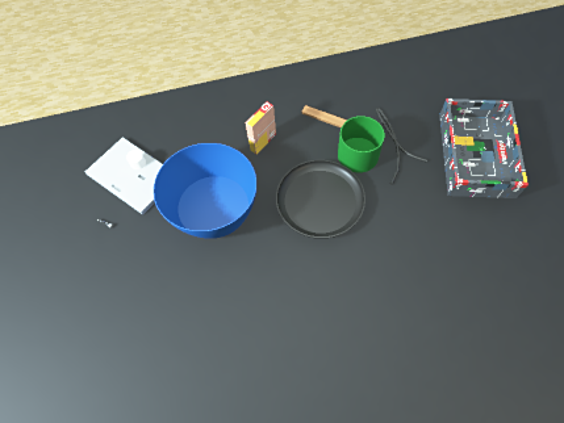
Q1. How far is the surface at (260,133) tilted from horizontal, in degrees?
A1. 90

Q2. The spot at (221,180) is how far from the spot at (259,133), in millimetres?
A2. 102

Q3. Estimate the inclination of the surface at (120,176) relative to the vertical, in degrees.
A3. 90

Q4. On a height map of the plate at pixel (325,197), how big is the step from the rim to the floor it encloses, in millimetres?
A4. 12

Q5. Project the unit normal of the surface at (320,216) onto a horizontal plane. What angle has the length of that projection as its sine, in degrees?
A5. 0

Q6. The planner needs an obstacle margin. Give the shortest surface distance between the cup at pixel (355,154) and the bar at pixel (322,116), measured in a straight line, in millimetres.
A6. 24

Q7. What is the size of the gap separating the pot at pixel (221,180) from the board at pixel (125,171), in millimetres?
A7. 22

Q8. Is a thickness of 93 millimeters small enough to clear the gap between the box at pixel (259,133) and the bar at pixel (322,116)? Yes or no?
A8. no

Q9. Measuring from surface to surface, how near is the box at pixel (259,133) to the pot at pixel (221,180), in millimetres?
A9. 47

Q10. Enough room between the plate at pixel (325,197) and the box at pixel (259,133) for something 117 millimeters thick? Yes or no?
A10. no

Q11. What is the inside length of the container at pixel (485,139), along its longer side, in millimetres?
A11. 160

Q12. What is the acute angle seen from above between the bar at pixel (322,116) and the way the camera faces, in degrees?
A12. 60

